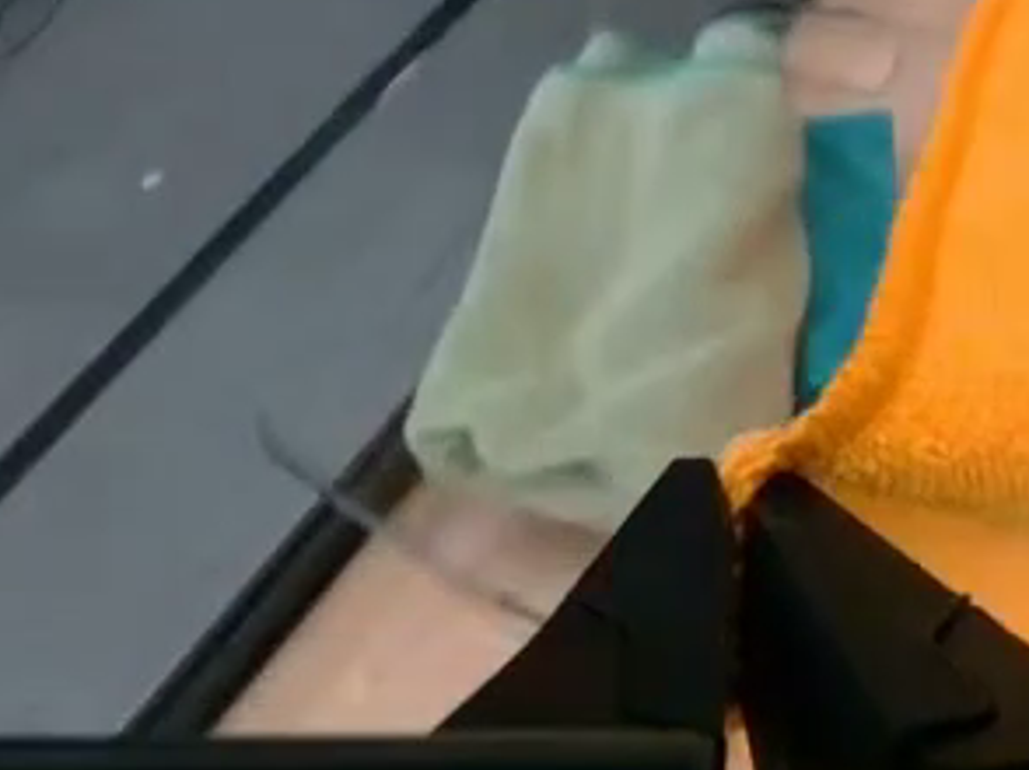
Measured end to end, the pale sage green towel near x=607, y=365 is approximately 19.6 centimeters.
The z-distance from the camera to the teal blue towel near x=848, y=187 is 44.1 centimeters.
A string stretched from the teal blue towel near x=848, y=187 to the pale sage green towel near x=607, y=365 would measure 12.4 centimeters.
